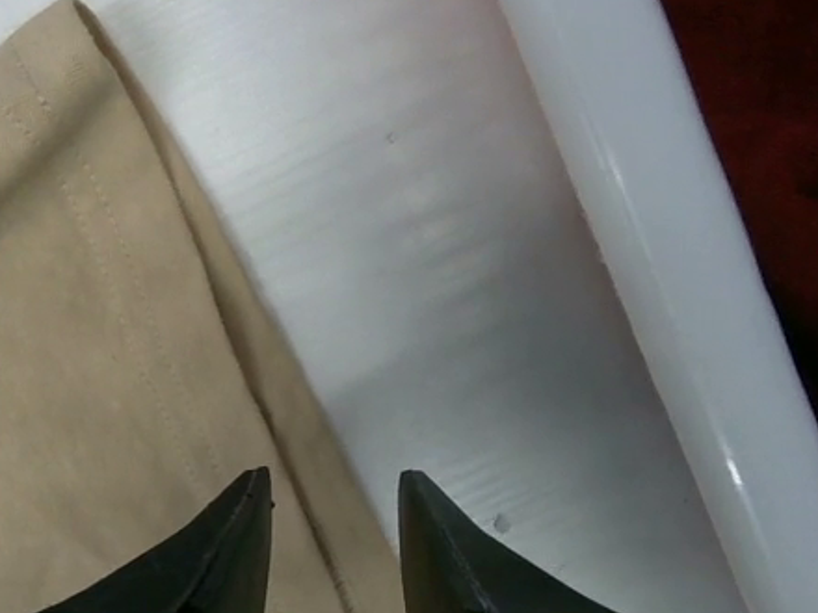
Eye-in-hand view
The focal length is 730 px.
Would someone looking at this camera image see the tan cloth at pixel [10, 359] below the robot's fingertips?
No.
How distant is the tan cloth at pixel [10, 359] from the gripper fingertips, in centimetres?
8.3 centimetres.
